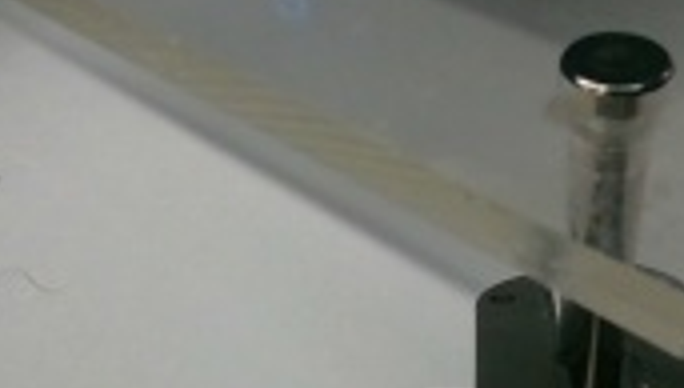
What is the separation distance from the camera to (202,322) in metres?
0.16

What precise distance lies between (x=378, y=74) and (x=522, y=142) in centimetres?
3.8

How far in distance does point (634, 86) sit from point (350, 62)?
131 millimetres

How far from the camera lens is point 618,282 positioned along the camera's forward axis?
0.07 metres

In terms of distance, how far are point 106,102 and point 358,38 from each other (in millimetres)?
62

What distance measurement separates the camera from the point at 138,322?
0.17 meters

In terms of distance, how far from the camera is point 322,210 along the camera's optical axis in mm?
173

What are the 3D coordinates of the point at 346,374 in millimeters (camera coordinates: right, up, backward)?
(1, -30, -147)

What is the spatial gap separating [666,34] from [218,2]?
105 millimetres

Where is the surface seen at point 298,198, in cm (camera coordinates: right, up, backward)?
(-0.8, -0.1, -17.7)

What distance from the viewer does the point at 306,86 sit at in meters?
0.19

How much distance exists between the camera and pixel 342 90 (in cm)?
18.6

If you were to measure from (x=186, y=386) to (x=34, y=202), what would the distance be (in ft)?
0.22

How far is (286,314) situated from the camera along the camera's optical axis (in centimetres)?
15.9

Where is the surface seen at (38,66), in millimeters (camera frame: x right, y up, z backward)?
(-72, 30, -233)

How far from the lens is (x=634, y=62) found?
6.5 centimetres

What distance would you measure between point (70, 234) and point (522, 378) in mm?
133

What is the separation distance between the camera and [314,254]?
0.17m
